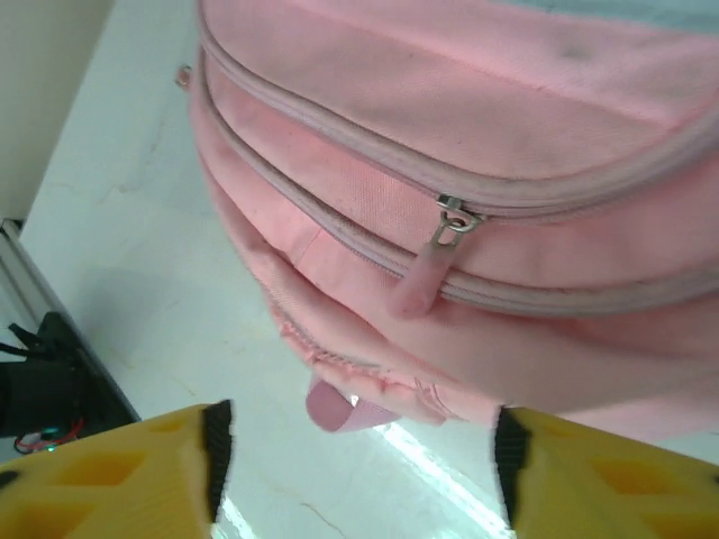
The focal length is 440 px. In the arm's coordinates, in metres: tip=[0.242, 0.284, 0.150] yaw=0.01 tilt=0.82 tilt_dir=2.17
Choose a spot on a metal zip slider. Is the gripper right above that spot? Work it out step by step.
Metal zip slider: at (416, 292)
Spot straight below the gripper: (458, 402)
Offset right in the image ~ -0.004 m
Offset up in the image ~ 0.033 m
Image right, in the arm's axes = (cos(yaw), sin(yaw)) = (cos(0.01), sin(0.01)) = (1.000, 0.010)
Image up, in the arm's axes = (-sin(yaw), cos(yaw)) = (-0.010, 1.000)
Move = offset right * image right + offset up * image up = -0.004 * (1.000, 0.010) + 0.033 * (-0.010, 1.000) = (-0.004, 0.033) m
Target = tip + move = (0.242, 0.284) + (-0.004, 0.033) = (0.238, 0.317) m
Length of the move = sqrt((-0.004)**2 + 0.033**2) = 0.033 m
Lined up (within 0.02 m)? 0.033 >= 0.02, so no
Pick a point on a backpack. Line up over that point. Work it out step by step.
Backpack: at (465, 190)
Spot straight below the gripper: (458, 402)
Offset right in the image ~ 0.018 m
Offset up in the image ~ 0.057 m
Image right, in the arm's axes = (cos(yaw), sin(yaw)) = (cos(0.01), sin(0.01)) = (1.000, 0.010)
Image up, in the arm's axes = (-sin(yaw), cos(yaw)) = (-0.010, 1.000)
Move = offset right * image right + offset up * image up = 0.018 * (1.000, 0.010) + 0.057 * (-0.010, 1.000) = (0.017, 0.057) m
Target = tip + move = (0.242, 0.284) + (0.017, 0.057) = (0.259, 0.341) m
Length of the move = sqrt(0.017**2 + 0.057**2) = 0.059 m
Lined up to begin with (within 0.02 m)? 0.059 >= 0.02, so no
